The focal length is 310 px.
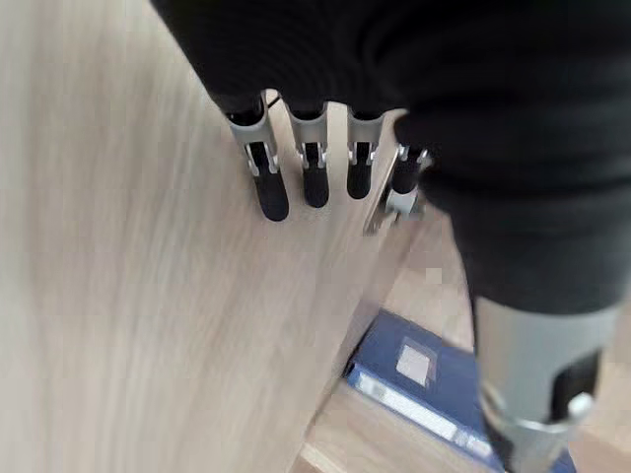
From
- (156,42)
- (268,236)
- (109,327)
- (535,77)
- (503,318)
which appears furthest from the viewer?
(268,236)

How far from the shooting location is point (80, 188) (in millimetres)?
97

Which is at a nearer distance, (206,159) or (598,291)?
(598,291)

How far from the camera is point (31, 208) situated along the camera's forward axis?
0.09 m

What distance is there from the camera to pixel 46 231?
94 mm

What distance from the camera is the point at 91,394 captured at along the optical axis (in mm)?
132

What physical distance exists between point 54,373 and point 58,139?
3.41 inches

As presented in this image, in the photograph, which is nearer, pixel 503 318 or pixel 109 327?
pixel 503 318

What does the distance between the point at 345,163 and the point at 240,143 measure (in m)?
0.13

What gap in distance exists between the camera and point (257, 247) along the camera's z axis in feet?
0.60

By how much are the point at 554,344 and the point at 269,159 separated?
0.363 ft

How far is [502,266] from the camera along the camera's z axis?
58mm

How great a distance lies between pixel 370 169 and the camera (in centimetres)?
17.8

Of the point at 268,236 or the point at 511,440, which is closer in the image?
the point at 511,440

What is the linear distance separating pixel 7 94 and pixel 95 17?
1.19 inches

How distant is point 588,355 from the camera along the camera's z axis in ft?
0.20

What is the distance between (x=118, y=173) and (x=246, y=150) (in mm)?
44

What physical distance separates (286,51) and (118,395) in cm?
15.9

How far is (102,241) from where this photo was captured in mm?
110

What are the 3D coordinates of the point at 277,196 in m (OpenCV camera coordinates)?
(-0.022, -0.029, 0.152)

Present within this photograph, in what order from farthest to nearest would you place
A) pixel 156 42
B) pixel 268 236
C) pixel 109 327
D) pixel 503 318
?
1. pixel 268 236
2. pixel 109 327
3. pixel 156 42
4. pixel 503 318

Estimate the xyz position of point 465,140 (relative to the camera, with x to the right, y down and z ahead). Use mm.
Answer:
(24, -19, 52)

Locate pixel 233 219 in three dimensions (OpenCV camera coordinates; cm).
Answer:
(-4.6, -1.8, 15.8)
